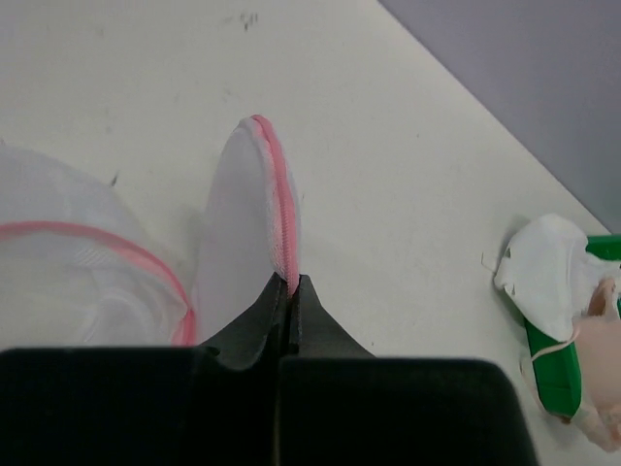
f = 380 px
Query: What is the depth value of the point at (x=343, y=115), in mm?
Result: 424 mm.
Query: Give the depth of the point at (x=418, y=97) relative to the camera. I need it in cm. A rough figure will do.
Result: 50 cm.
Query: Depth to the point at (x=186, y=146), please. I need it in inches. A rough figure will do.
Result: 13 in.
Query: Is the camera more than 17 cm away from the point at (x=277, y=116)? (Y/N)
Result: Y.
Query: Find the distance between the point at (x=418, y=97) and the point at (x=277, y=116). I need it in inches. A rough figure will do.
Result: 9 in.
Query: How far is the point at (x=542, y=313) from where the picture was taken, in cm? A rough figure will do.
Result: 48 cm.
